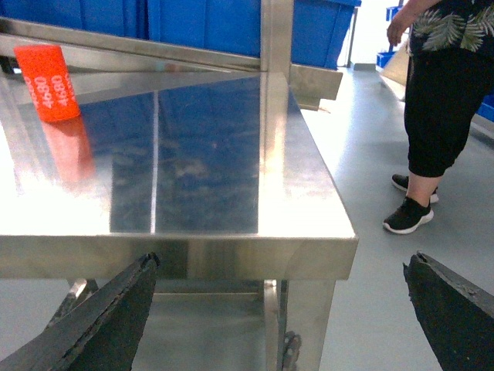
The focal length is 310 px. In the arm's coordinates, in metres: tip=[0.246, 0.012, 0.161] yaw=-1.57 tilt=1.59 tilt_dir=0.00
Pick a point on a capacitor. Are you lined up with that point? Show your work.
Capacitor: pixel (47, 82)
Where the gripper would land if lowered straight down: (272, 364)
Offset right in the picture ≈ -0.256 m
Offset up in the picture ≈ 0.299 m
Picture right, in the arm's axes = (cos(yaw), sin(yaw)) = (cos(-1.57), sin(-1.57)) = (0.001, -1.000)
Picture up, in the arm's axes = (-sin(yaw), cos(yaw)) = (1.000, 0.001)
Move = offset right × picture right + offset up × picture up = -0.256 × (0.001, -1.000) + 0.299 × (1.000, 0.001) = (0.299, 0.256) m
Target = tip + move = (0.246, 0.012) + (0.299, 0.256) = (0.545, 0.268) m
Distance to move = √(0.299² + 0.256²) = 0.394 m
Lined up (within 0.02 m)? 0.394 ≥ 0.02, so no
